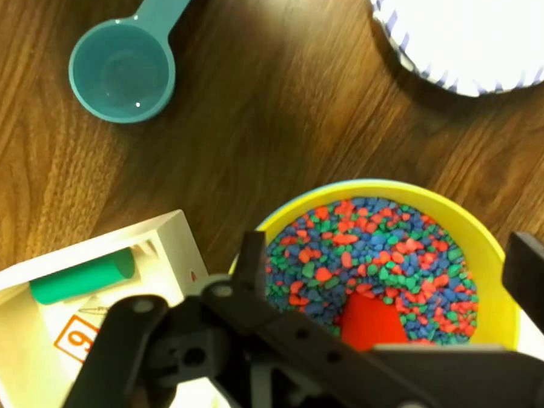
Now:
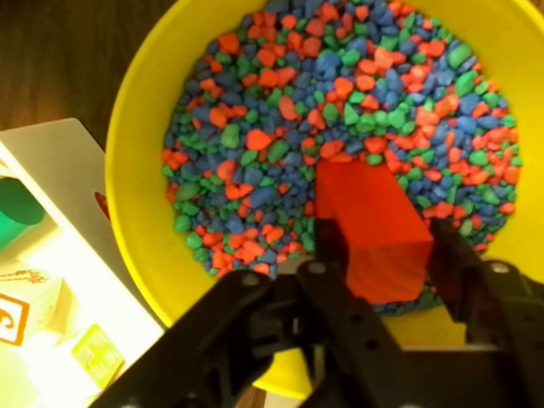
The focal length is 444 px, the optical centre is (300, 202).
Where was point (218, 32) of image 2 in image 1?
[318, 205]
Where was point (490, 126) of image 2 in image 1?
[463, 299]
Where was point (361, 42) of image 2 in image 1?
[401, 232]
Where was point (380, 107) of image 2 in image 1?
[402, 273]
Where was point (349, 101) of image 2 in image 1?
[385, 265]
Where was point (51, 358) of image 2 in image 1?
hidden
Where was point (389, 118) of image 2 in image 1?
[406, 281]
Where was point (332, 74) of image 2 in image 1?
[379, 248]
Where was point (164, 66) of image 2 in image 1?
[283, 220]
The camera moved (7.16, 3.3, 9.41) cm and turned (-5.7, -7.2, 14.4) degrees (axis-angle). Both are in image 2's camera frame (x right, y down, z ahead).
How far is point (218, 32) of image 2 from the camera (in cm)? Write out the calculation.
Same point in image 1: (318, 205)
Lens distortion: small
With the camera's turn undone = (318, 205) rotated by (5.7, 7.2, -14.4) degrees = (369, 149)
Parallax in x = 369 - 218 = 151 px
Pixels from centre = 369 - 300 = 69 px
Depth = (focal length · move right - pixels from centre · move ahead) / parallax = (444 · 7.16 - 69 · 9.41) / 151 = (3179.04 - 649.29) / 151 = 2529.75 / 151 = 16.8 cm
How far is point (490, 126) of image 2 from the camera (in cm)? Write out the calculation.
Same point in image 1: (463, 299)
Lens distortion: small
With the camera's turn undone = (463, 299) rotated by (5.7, 7.2, -14.4) degrees = (542, 206)
Parallax in y = 206 - 126 = 80 px
Pixels from centre = 206 - 202 = 4 px
Depth = (focal length · move down - pixels from centre · move ahead) / parallax = (444 · 3.3 - 4 · 9.41) / 80 = (1465.2 - 37.64) / 80 = 1427.56 / 80 = 17.8 cm
